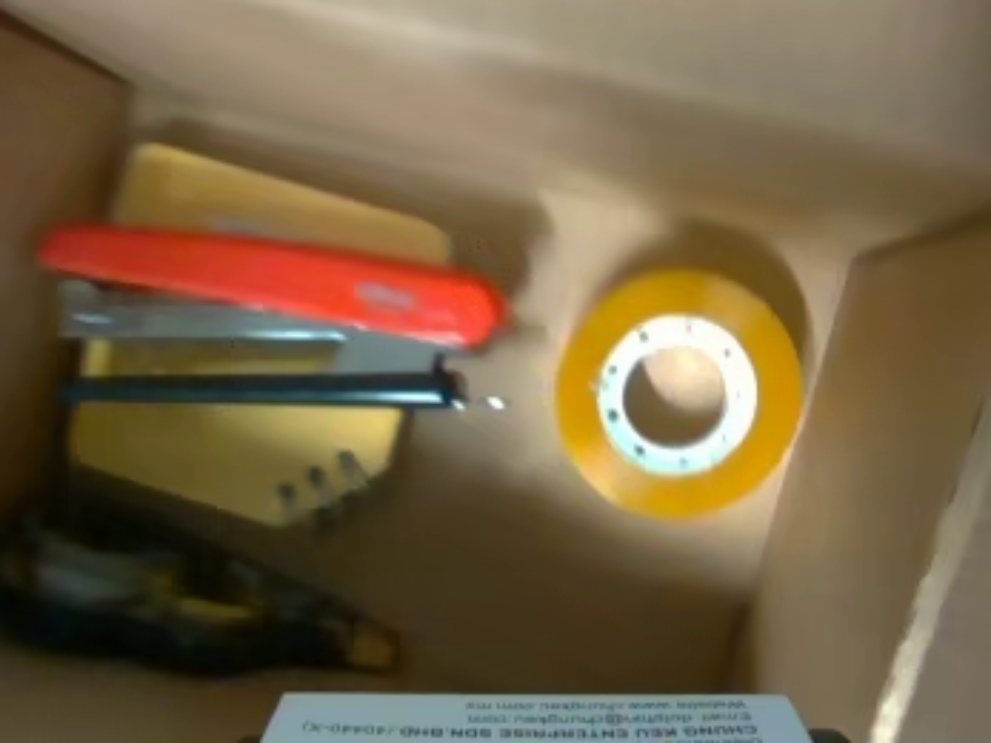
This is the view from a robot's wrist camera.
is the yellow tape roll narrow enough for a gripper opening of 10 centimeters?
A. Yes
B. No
A
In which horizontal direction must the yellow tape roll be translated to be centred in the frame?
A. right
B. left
B
